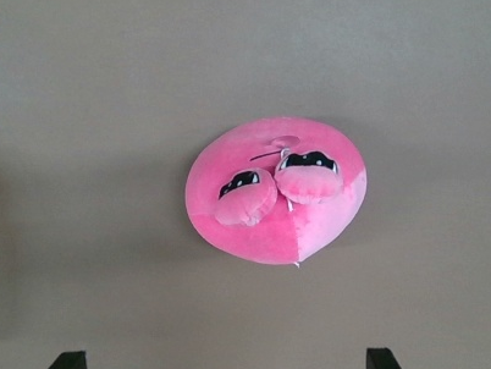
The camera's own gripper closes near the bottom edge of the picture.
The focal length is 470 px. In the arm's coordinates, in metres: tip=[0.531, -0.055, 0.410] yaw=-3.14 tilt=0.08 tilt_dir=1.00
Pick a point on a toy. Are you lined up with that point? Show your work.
Toy: pixel (276, 187)
Going straight down, the gripper lands at: (255, 205)
Offset right in the picture ≈ 0.017 m
Offset up in the picture ≈ 0.014 m
Picture right, in the arm's axes = (cos(yaw), sin(yaw)) = (cos(-3.14), sin(-3.14)) = (-1.000, -0.002)
Picture up, in the arm's axes = (-sin(yaw), cos(yaw)) = (0.002, -1.000)
Move = offset right · picture right + offset up · picture up = 0.017 · (-1.000, -0.002) + 0.014 · (0.002, -1.000) = (-0.017, -0.014) m
New position = tip + move = (0.531, -0.055) + (-0.017, -0.014) = (0.514, -0.069) m
Distance to move = √((-0.017)² + (-0.014)²) = 0.022 m
Lined up (within 0.02 m)? 0.022 ≥ 0.02, so no
